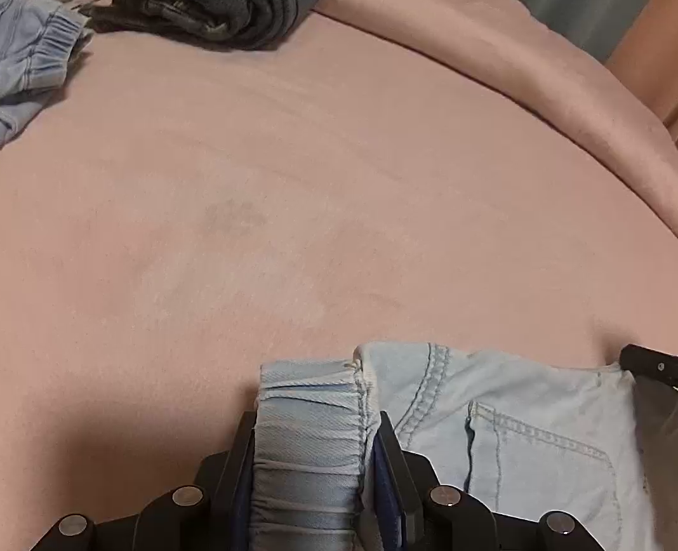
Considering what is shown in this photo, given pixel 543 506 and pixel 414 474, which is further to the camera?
pixel 543 506

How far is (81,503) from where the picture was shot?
0.326 feet

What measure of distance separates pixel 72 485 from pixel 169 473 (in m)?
0.038

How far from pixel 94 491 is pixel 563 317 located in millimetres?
290

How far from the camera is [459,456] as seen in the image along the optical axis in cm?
15.6

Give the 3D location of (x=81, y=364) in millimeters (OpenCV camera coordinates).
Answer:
(-101, 32, 130)

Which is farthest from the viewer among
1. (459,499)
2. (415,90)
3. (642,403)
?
(415,90)

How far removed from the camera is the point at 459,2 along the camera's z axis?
1.990 feet

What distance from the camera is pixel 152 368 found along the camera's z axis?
0.140 meters

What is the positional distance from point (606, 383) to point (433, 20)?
19.66 inches

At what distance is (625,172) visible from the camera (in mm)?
532

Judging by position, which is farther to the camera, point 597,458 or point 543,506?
point 597,458

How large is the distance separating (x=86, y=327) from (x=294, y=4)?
36.0 cm

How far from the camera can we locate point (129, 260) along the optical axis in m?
0.165

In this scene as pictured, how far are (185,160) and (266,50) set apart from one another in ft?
0.696

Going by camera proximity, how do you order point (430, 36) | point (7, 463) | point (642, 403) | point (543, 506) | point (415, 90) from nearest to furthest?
point (7, 463)
point (543, 506)
point (642, 403)
point (415, 90)
point (430, 36)

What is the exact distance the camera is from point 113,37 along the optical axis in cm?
30.5

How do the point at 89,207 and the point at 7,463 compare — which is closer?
the point at 7,463

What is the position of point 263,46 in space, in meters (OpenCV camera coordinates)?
(-0.071, -0.237, 0.355)

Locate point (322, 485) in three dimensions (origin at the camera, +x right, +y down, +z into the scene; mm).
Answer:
(-4, 58, 100)

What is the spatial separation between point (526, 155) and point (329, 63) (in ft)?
0.777

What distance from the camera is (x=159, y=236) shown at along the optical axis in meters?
0.179

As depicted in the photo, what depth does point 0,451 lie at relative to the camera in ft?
0.316
